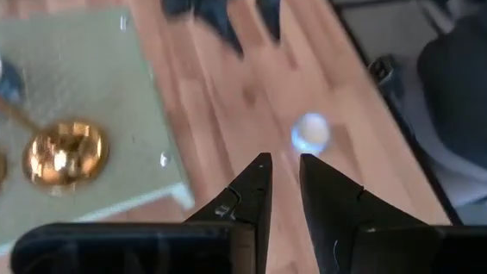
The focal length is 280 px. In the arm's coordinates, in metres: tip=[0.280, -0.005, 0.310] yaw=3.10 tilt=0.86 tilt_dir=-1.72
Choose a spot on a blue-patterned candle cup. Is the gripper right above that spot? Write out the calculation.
Blue-patterned candle cup: at (310, 133)
Where the gripper would land: (243, 245)
Gap right in the image: about 0.097 m
Gap up in the image: about 0.163 m
Image right, in the arm's axes = (cos(yaw), sin(yaw)) = (cos(3.10), sin(3.10)) = (-0.999, 0.042)
Image up, in the arm's axes = (-sin(yaw), cos(yaw)) = (-0.042, -0.999)
Move = gap right * image right + gap up * image up = 0.097 * (-0.999, 0.042) + 0.163 * (-0.042, -0.999) = (-0.104, -0.159) m
Goal = tip + move = (0.280, -0.005) + (-0.104, -0.159) = (0.176, -0.164) m
Distance to move = sqrt((-0.104)^2 + (-0.159)^2) = 0.190 m
Lined up (within 0.02 m)? 0.190 >= 0.02, so no
